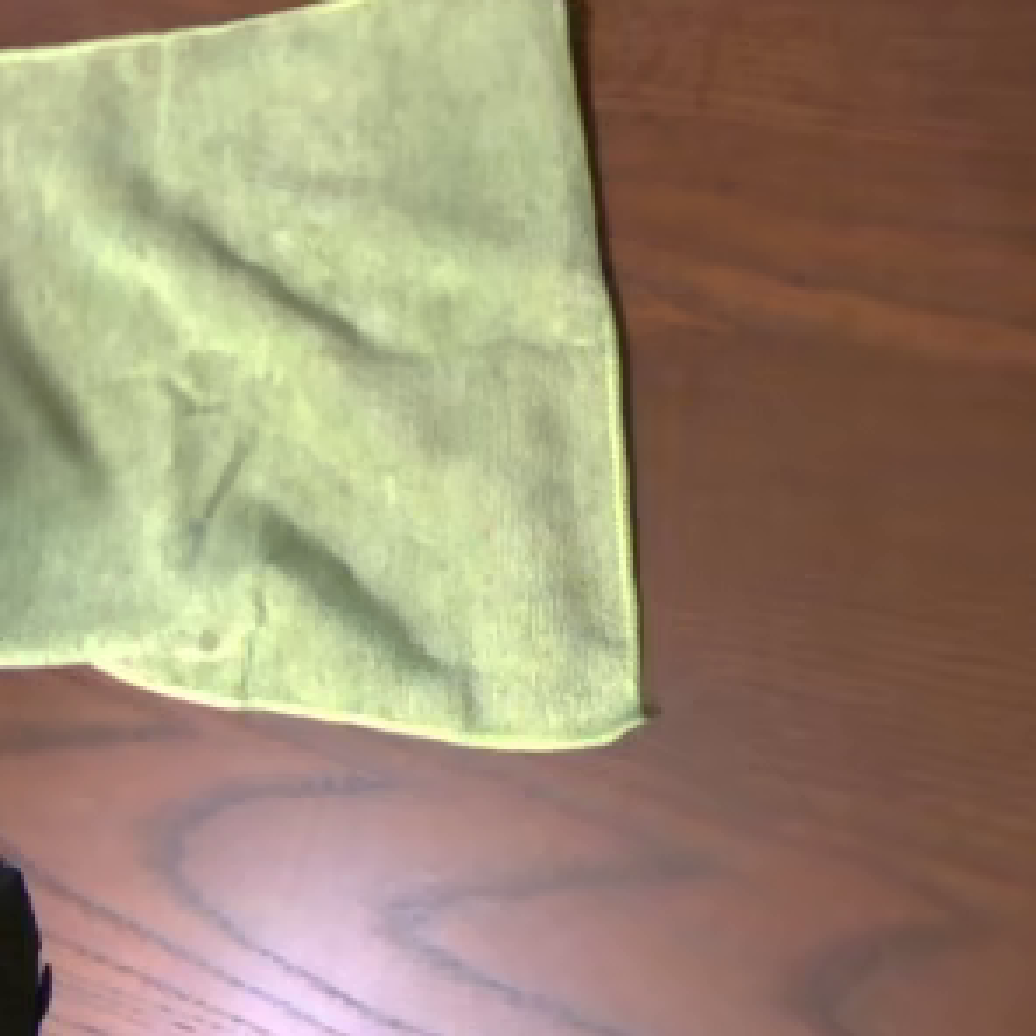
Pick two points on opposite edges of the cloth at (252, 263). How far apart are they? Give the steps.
Physical size ≈ 27.5 cm
Endpoints: (252, 22), (252, 705)
Apparent size = 705 − 22 = 683 px
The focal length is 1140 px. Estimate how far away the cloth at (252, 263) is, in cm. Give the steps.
Depth = focal length × physical size / apparent size = 1140 × 27.5 / 683 = 45.9 cm
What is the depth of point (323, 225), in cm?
44.0
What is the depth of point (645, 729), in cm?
38.6
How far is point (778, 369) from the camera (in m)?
0.395
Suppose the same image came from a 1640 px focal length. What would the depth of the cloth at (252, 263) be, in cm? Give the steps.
Depth = focal length × physical size / apparent size = 1640 × 27.5 / 683 = 66.0 cm
